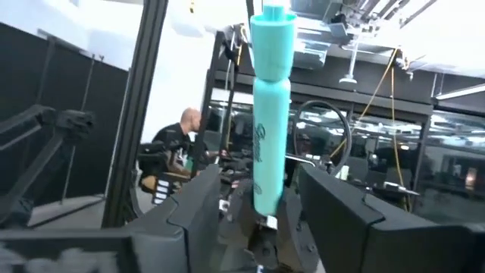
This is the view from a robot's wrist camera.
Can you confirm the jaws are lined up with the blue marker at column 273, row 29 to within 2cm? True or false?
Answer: false
